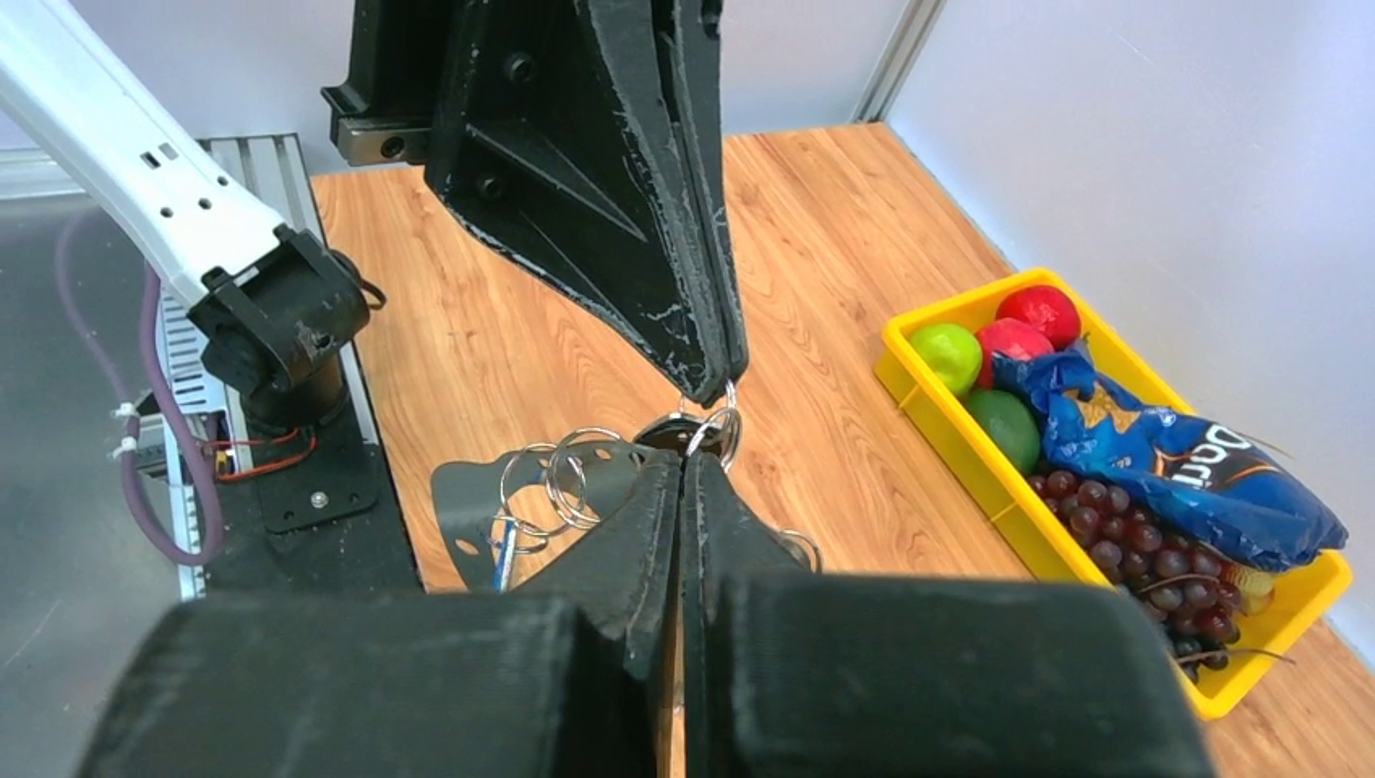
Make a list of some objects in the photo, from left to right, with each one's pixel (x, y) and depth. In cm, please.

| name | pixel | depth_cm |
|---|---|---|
| green apple | [954, 354] | 60.6 |
| red apple | [1015, 339] | 62.4 |
| yellow plastic basket | [1045, 547] | 54.6 |
| red apple | [1046, 308] | 67.1 |
| dark grape bunch | [1176, 581] | 50.0 |
| blue snack bag | [1203, 478] | 55.5 |

